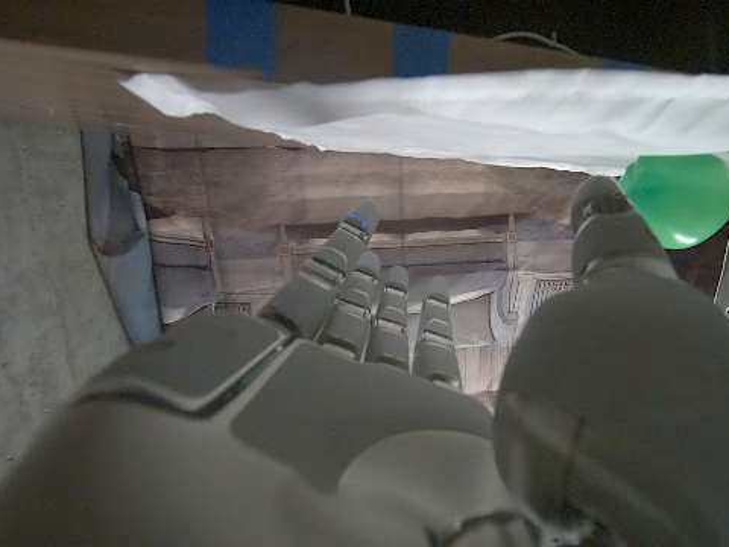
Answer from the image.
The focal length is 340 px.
the surface at (429, 183) compared to the surface at (29, 146), nearer	The surface at (29, 146)
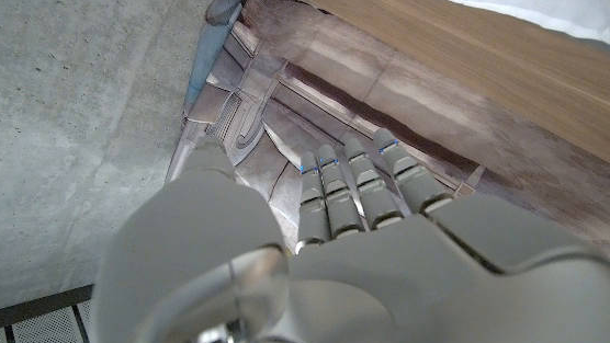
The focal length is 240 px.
the wood table at (487, 48) compared to the surface at (264, 8), nearer	The wood table at (487, 48)
